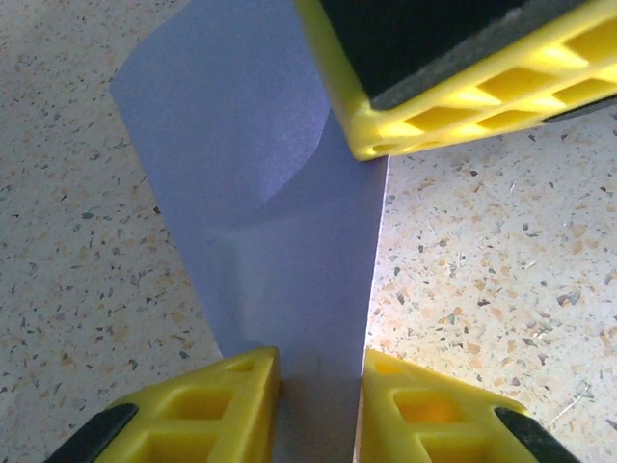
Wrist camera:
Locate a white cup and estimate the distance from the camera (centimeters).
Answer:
white cup not found
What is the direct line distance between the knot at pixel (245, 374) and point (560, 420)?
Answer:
not in this picture
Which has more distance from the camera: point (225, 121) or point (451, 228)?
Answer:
point (225, 121)
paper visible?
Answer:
yes
